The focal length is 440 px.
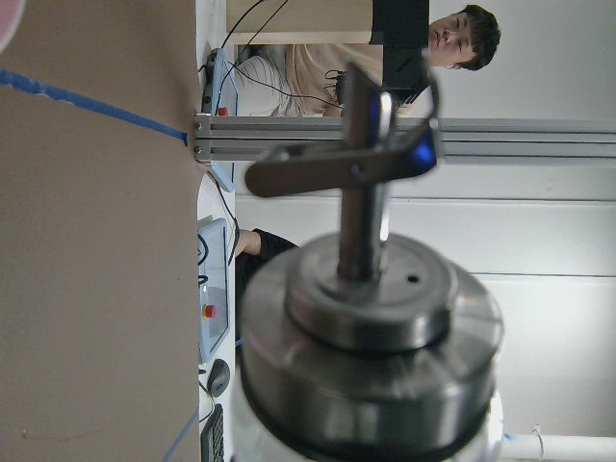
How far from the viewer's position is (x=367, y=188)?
14.7 cm

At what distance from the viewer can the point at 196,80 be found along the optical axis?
2.073 ft

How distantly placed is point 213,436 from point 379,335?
108.5 centimetres

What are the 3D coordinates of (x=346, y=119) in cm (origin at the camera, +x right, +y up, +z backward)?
(1.2, 3.7, -15.0)

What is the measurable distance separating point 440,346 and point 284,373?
0.166ft

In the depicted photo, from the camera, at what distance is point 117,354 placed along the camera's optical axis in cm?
42.1

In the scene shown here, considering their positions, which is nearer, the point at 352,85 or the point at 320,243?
the point at 352,85

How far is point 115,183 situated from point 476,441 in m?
0.369

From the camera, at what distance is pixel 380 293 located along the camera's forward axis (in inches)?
5.76

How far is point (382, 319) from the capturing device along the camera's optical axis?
0.441 ft

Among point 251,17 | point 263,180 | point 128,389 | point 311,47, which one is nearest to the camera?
point 263,180

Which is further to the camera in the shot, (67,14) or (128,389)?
(128,389)

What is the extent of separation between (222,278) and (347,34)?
74.8 centimetres

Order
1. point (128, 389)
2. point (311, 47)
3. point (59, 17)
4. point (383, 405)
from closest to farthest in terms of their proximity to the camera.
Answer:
point (383, 405), point (59, 17), point (128, 389), point (311, 47)

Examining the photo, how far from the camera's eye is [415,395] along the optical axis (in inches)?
5.10

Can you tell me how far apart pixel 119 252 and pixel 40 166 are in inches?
5.15

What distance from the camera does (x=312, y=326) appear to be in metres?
0.144

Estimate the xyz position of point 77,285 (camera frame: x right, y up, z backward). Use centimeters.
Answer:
(-18.3, -4.4, -35.2)

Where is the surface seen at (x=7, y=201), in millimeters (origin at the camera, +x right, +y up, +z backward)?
(-187, 17, -274)

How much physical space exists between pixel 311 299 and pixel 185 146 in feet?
1.614

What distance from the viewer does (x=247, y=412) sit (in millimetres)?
170

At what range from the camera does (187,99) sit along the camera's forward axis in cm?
59.3
